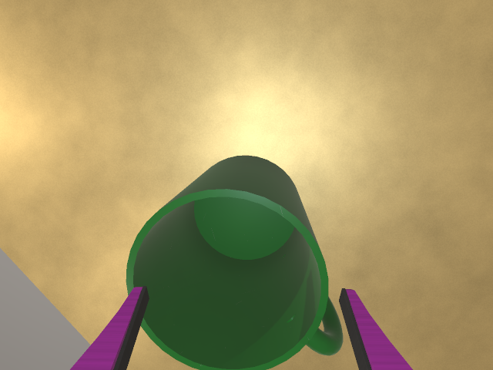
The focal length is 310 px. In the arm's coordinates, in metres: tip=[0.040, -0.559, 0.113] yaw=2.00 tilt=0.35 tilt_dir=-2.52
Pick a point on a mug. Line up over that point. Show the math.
Mug: at (234, 271)
Going straight down, the gripper lands at: (255, 212)
Offset right in the image ≈ -0.014 m
Offset up in the image ≈ -0.037 m
Image right, in the arm's axes = (cos(yaw), sin(yaw)) = (cos(2.00), sin(2.00)) = (-0.416, 0.909)
Image up, in the arm's axes = (-sin(yaw), cos(yaw)) = (-0.909, -0.416)
Move = offset right × image right + offset up × image up = -0.014 × (-0.416, 0.909) + (-0.037) × (-0.909, -0.416) = (0.039, 0.003) m
New position = tip + move = (0.040, -0.559) + (0.039, 0.003) = (0.079, -0.556) m
Length of the move = √(0.039² + 0.003²) = 0.039 m
Lined up already (within 0.02 m)? 0.039 ≥ 0.02, so no
